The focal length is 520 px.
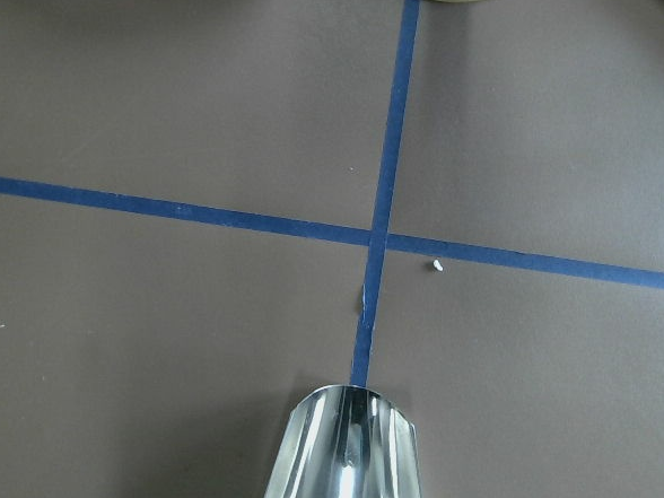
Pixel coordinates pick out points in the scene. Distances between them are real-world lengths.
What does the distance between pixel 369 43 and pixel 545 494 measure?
294mm

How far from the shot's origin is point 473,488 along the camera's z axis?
0.31 meters

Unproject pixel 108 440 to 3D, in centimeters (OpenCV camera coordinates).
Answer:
(-13.0, 11.2, 30.7)

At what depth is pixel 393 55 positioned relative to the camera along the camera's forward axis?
0.33m

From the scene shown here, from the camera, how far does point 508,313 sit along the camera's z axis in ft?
1.04

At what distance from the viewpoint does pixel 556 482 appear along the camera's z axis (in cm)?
31.1

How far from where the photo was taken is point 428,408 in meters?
0.31

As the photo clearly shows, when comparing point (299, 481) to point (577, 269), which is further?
point (577, 269)

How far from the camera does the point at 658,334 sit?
0.32 m

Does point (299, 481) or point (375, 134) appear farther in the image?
point (375, 134)

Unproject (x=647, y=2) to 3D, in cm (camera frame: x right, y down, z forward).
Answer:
(20.4, -15.9, 33.4)

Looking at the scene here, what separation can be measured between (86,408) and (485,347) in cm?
23.9

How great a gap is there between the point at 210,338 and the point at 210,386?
0.093 ft

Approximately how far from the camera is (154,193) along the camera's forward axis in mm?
317

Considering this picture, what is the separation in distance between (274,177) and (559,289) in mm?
187

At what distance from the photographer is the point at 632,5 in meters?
0.33

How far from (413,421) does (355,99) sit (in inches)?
7.86

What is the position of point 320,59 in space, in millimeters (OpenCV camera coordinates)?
(-7, -119, 326)

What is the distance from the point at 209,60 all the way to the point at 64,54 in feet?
0.29

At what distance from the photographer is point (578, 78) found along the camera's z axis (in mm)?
329
